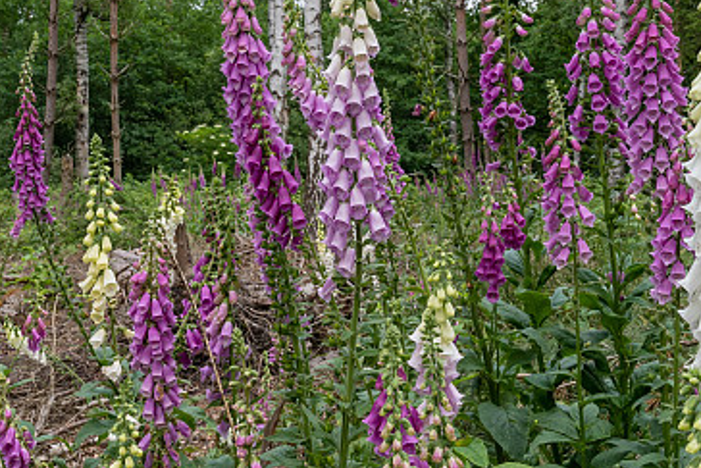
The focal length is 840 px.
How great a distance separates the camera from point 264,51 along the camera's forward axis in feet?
12.5

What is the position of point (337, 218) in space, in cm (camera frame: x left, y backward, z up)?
(5, -313, 6)

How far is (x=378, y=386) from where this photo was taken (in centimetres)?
305

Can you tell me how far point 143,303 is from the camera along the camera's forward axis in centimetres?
286

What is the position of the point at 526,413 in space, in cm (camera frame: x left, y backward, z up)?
(-77, -389, -79)

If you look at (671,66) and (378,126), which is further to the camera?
(671,66)

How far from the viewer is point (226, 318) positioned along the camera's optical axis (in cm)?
357

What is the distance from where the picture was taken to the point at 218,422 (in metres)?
3.36

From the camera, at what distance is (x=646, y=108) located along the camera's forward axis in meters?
4.68

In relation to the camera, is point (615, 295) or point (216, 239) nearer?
point (216, 239)

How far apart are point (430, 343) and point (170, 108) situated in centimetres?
2410

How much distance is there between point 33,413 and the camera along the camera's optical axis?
558cm

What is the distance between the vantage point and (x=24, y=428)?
123 inches

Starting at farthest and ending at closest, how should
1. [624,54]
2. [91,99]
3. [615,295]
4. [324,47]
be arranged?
[91,99], [324,47], [624,54], [615,295]

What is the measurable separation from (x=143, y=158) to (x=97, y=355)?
22.1m

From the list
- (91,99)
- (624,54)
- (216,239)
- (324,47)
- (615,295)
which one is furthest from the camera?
(91,99)

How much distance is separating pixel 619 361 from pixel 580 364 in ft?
2.06

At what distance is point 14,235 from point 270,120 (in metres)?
4.29

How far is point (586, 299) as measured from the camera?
13.3 ft

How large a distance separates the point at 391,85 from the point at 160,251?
2148 cm

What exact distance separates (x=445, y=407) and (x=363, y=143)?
115 centimetres

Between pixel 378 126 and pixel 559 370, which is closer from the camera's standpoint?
pixel 378 126

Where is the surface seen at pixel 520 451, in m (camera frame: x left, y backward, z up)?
(-0.72, -3.74, -0.92)
